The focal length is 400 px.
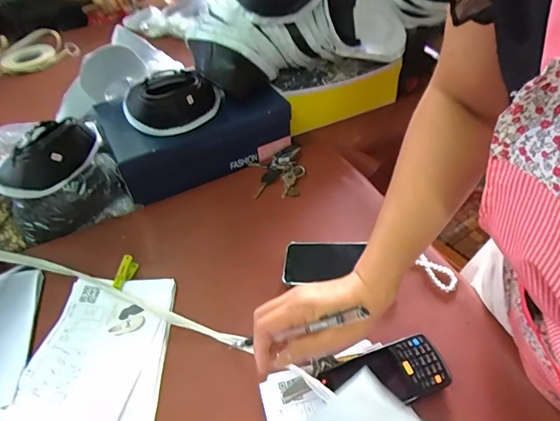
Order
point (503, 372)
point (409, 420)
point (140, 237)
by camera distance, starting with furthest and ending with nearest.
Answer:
point (140, 237) > point (503, 372) > point (409, 420)

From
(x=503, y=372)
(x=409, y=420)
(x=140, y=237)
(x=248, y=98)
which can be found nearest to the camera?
(x=409, y=420)

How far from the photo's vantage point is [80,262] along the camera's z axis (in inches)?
25.73

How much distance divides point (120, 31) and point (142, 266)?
21.50 inches

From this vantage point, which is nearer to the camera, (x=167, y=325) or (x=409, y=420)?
(x=409, y=420)

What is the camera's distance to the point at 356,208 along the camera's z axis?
2.226 feet

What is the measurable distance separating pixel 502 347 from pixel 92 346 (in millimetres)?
527

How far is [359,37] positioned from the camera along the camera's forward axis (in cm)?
83.6

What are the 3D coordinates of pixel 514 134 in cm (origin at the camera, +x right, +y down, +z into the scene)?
(12.4, -4.0, 21.1)

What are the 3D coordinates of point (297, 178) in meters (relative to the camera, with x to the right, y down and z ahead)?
(0.032, -0.057, 0.724)

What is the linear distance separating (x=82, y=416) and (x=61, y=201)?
0.336 m

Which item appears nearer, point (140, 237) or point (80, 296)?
point (80, 296)

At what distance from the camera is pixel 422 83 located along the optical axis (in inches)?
37.98

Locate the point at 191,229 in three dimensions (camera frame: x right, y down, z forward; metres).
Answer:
(-0.152, 0.033, 0.684)

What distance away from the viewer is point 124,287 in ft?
1.944

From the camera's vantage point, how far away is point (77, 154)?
642 mm

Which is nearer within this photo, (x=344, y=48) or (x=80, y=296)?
(x=80, y=296)

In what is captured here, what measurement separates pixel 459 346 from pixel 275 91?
53.0cm

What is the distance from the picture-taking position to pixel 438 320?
53.0cm

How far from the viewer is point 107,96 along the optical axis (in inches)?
33.70

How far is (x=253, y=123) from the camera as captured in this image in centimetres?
72.4

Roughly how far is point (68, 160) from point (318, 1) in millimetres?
542

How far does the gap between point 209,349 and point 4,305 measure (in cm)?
33.8
